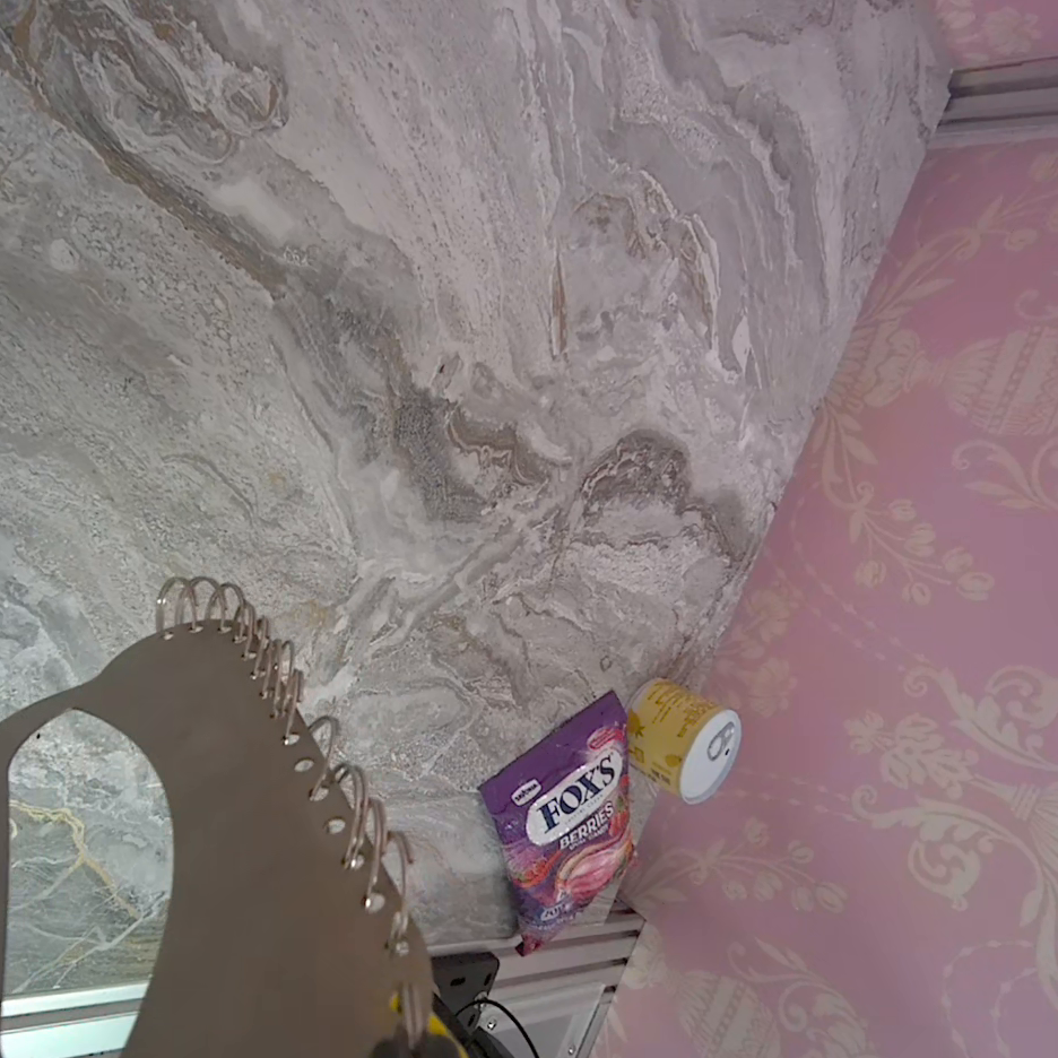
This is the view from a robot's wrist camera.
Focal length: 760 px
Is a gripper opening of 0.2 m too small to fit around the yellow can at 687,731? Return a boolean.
False
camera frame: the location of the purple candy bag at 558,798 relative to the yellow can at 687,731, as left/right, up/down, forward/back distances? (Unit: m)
Left 0.099 m, down 0.044 m, back 0.015 m.
